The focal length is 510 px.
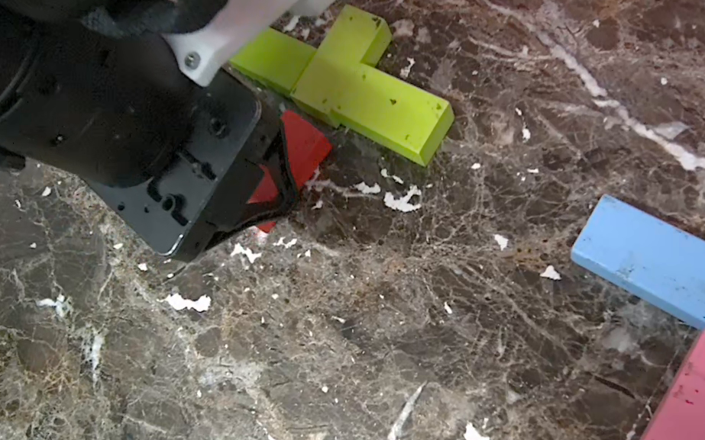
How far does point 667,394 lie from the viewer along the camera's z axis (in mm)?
189

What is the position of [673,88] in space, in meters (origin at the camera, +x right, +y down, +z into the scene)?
(0.153, -0.057, 0.240)

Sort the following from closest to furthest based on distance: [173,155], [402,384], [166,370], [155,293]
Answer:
[173,155] < [402,384] < [166,370] < [155,293]

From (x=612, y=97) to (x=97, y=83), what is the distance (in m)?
0.22

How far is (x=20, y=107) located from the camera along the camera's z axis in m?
0.16

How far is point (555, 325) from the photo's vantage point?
0.731ft

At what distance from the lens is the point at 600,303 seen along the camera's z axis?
0.22 m

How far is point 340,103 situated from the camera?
0.29 meters

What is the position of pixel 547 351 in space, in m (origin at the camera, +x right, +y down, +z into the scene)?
(0.088, 0.056, 0.220)

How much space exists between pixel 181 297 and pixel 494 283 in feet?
0.59

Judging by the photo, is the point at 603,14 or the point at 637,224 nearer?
the point at 637,224

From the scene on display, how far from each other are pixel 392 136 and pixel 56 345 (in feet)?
0.79

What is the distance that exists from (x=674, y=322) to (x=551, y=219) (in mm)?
69

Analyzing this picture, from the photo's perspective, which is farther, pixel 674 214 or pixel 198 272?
pixel 198 272

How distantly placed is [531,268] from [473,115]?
0.09m

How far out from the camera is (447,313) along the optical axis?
0.24 metres

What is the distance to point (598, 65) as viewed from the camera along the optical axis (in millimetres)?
259

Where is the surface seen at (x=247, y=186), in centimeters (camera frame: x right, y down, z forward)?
(-4.2, -1.1, 22.1)

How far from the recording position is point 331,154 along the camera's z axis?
30.3 cm

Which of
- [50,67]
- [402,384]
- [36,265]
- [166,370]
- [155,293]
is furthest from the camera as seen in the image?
[36,265]

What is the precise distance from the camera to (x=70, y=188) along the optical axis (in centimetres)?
37.6

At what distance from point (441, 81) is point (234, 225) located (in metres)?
0.14

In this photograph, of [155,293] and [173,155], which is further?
[155,293]
